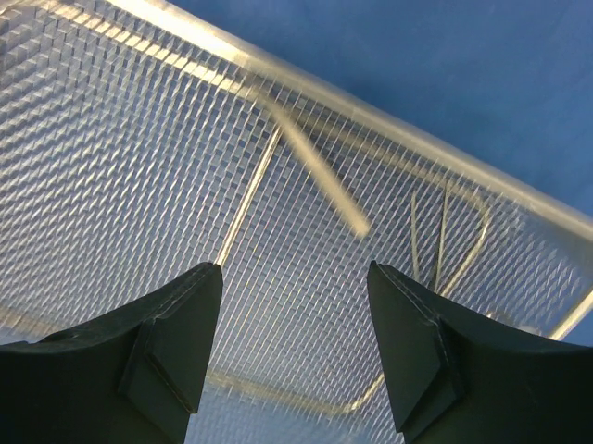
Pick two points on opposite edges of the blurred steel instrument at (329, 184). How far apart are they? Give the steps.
Physical size ~ 10.4 cm
Edge pixels: (266, 97), (366, 235)
Size in pixels = sqrt((366 - 266)**2 + (235 - 97)**2) = 170 px
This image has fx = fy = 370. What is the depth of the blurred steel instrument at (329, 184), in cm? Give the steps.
Depth = focal length * physical size / size in pixels = 370 * 10.4 / 170 = 22.6 cm
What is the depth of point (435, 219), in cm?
23.1
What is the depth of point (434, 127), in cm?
20.9
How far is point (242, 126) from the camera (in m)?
0.201
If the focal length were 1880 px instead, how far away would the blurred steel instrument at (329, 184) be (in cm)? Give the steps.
Depth = focal length * physical size / size in pixels = 1880 * 10.4 / 170 = 115.0 cm
